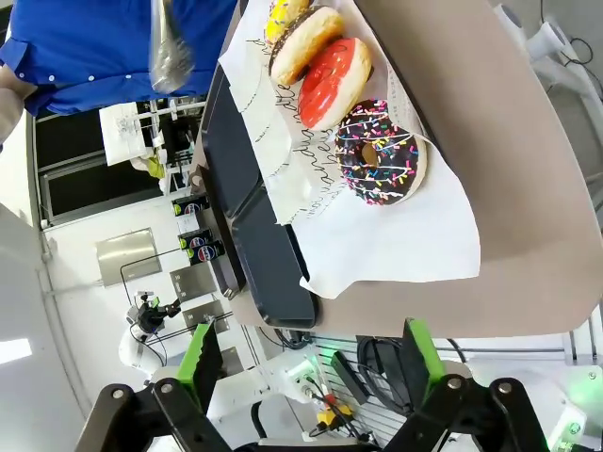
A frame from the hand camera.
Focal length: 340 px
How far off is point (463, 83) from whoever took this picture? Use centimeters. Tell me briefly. The depth is 22.6cm.
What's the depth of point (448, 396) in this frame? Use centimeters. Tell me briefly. The depth is 8.1cm.
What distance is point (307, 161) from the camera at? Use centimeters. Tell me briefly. Point (307, 161) sits about 36.7cm away.
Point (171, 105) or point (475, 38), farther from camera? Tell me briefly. Point (171, 105) is the farther one.
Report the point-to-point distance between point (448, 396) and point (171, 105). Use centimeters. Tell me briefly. They're about 312.9cm apart.
